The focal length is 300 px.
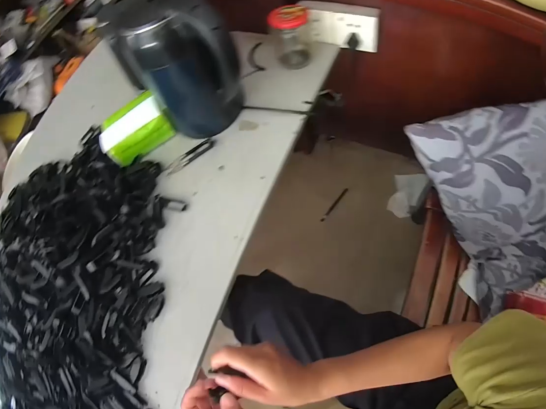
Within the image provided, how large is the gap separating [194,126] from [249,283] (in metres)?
0.284

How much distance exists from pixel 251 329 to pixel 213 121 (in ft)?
1.115

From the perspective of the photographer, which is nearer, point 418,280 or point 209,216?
point 209,216

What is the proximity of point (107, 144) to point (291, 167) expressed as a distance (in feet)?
2.336

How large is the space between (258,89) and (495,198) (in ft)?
1.532

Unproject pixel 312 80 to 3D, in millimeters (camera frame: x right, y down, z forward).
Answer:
(70, -231, 528)

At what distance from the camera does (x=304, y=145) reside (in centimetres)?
109.5

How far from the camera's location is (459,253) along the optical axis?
57.1cm

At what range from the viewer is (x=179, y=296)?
1.388 ft

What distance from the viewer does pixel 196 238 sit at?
454 mm

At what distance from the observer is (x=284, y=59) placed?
54.6 cm

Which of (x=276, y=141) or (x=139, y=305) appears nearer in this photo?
(x=139, y=305)

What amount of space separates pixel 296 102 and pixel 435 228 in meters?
0.409

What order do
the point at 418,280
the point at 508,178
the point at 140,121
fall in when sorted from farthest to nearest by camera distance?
the point at 418,280 → the point at 140,121 → the point at 508,178

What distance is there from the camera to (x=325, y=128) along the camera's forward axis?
1095mm

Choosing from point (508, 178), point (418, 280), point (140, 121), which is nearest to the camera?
point (508, 178)

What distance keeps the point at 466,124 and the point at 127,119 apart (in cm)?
56.2

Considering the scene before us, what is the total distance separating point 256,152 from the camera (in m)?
0.490

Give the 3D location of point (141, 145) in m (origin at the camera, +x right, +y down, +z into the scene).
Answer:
(-0.238, -0.099, 0.500)

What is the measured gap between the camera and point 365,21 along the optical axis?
487mm

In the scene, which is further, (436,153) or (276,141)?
(276,141)

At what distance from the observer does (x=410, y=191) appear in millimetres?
964

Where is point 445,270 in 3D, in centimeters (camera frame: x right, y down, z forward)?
(36.7, 15.4, 57.2)
